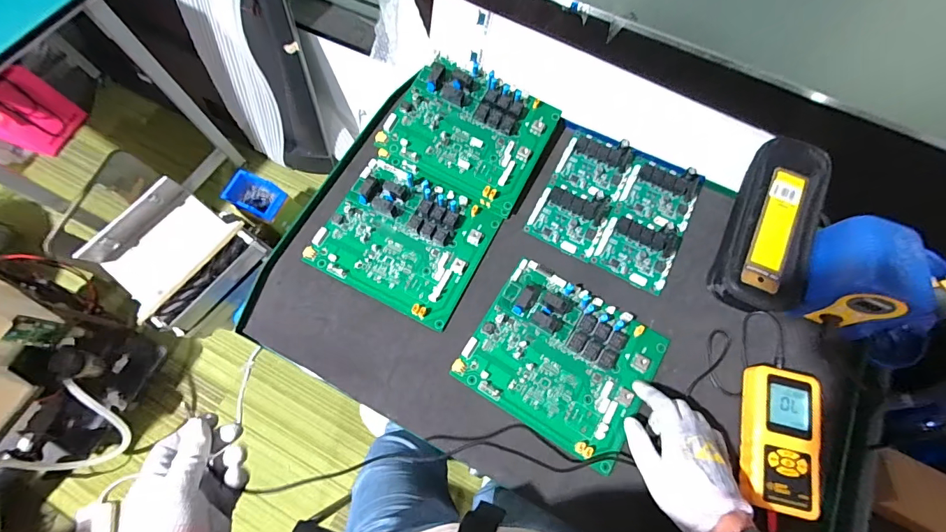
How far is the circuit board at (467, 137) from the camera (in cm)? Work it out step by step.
Edge pixels: (398, 99), (535, 166)
Actual span ≈ 21.0 cm
Span in the image = √((535 − 398)² + (166 − 99)²) = 153 px
Focal length ≈ 410 px
Depth = focal length × actual span / span in the image = 410 × 21.0 / 153 = 56.3 cm
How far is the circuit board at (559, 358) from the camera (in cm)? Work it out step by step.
Edge pixels: (489, 308), (639, 408)
Actual span ≈ 20.9 cm
Span in the image = √((639 − 489)² + (408 − 308)²) = 180 px
Depth = focal length × actual span / span in the image = 410 × 20.9 / 180 = 47.6 cm
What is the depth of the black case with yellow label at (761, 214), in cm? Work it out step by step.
Edge pixels: (806, 142), (745, 311)
Actual span ≈ 22.2 cm
Span in the image = √((806 − 745)² + (311 − 142)²) = 180 px
Depth = focal length × actual span / span in the image = 410 × 22.2 / 180 = 50.6 cm
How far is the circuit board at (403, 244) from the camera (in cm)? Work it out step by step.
Edge pixels: (339, 204), (472, 275)
Actual span ≈ 19.3 cm
Span in the image = √((472 − 339)² + (275 − 204)²) = 151 px
Depth = focal length × actual span / span in the image = 410 × 19.3 / 151 = 52.4 cm
